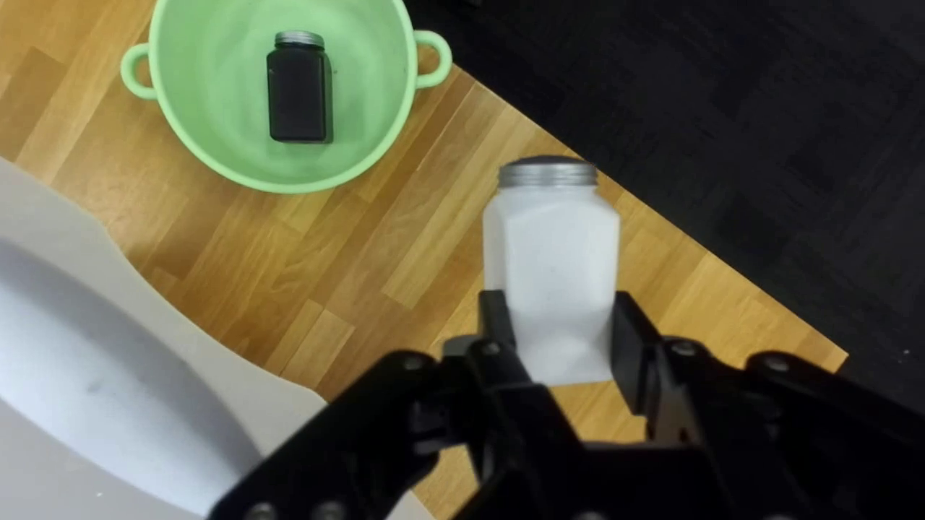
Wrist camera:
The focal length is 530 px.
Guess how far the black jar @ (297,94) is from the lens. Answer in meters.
I'd say 0.335 meters.
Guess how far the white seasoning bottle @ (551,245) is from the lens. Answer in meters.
I'd say 0.153 meters.
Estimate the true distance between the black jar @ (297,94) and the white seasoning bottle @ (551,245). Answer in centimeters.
Approximately 24.5 centimeters.
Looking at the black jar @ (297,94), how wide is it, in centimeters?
Best guess: 3.9 centimeters.
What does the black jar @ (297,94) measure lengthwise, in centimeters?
Roughly 6.9 centimeters.
